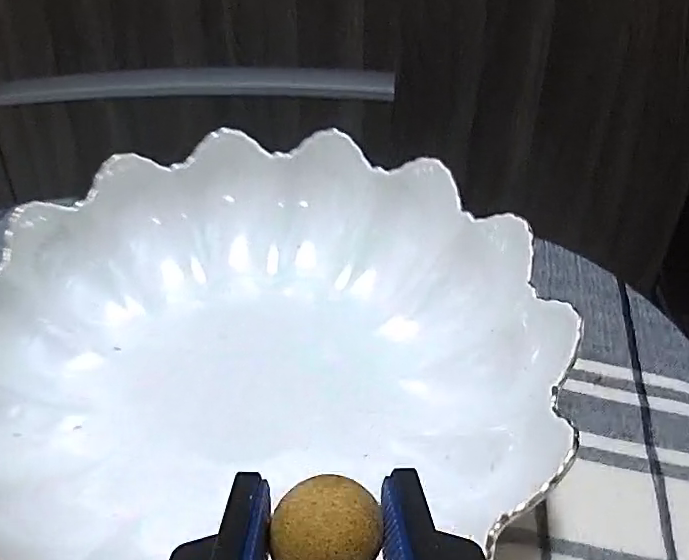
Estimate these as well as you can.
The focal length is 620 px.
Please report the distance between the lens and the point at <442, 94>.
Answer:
The point at <442, 94> sits about 73.2 cm away.
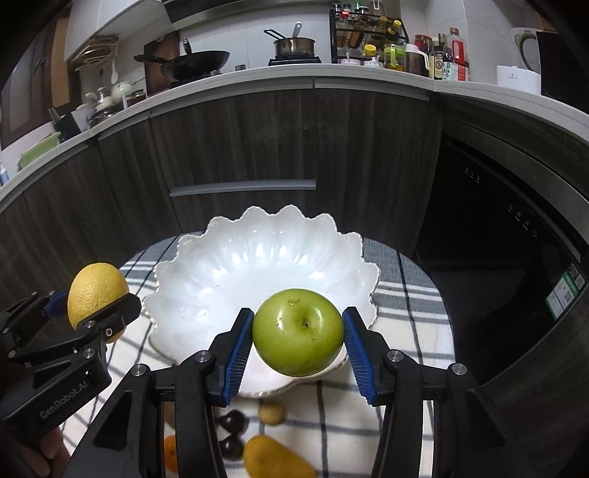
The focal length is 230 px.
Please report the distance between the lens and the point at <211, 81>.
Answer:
The point at <211, 81> sits about 50.3 cm away.
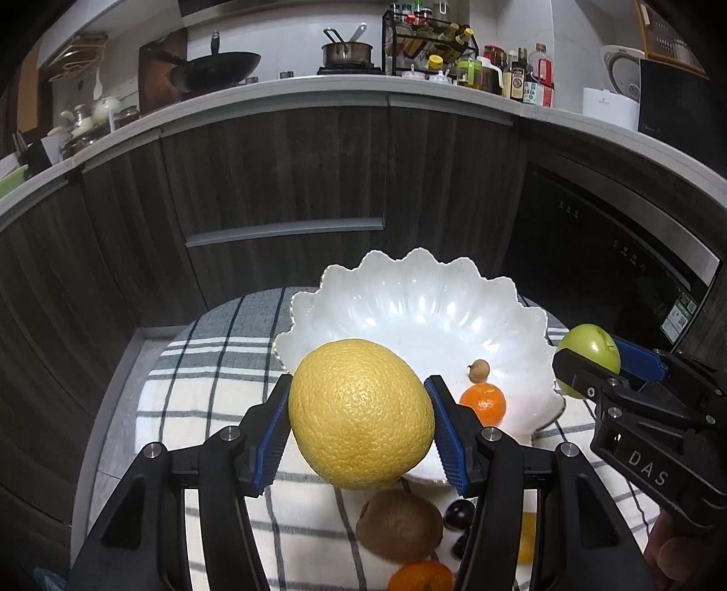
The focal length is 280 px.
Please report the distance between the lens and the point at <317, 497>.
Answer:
The point at <317, 497> sits about 19.6 cm away.
